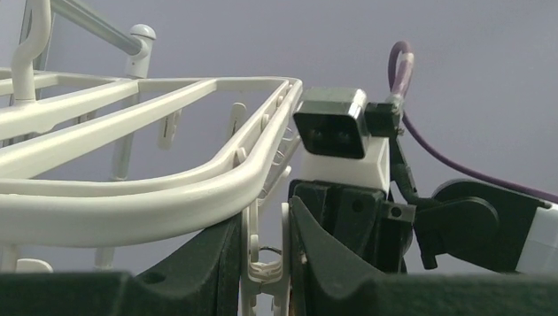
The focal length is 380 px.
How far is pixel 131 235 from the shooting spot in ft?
0.319

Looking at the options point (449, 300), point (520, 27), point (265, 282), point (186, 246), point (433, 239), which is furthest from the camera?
point (520, 27)

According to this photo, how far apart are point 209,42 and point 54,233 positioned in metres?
0.569

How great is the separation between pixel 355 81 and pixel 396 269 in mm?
406

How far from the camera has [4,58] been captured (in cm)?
59.7

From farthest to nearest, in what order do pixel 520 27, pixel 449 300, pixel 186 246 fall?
pixel 520 27
pixel 186 246
pixel 449 300

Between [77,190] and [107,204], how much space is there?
10 millimetres

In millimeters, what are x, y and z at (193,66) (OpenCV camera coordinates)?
(-142, -151, 625)

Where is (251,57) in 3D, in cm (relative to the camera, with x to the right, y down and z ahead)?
(-4.4, -16.3, 61.4)

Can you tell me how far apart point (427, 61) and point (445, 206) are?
377 mm

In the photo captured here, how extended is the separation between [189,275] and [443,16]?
61.8 cm

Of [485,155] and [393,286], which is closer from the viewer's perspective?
[393,286]

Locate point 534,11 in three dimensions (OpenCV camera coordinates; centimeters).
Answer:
(37.8, -21.6, 56.2)

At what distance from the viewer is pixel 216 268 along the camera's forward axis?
7.9 centimetres

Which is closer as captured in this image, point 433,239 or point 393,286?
point 393,286

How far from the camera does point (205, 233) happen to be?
0.103m

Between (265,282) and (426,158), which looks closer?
(265,282)

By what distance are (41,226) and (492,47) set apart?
24.99 inches

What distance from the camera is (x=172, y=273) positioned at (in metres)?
0.076

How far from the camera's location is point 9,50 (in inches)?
23.63

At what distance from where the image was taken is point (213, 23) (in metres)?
0.621

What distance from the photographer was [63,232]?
0.314ft

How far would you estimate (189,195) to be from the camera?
0.103 meters
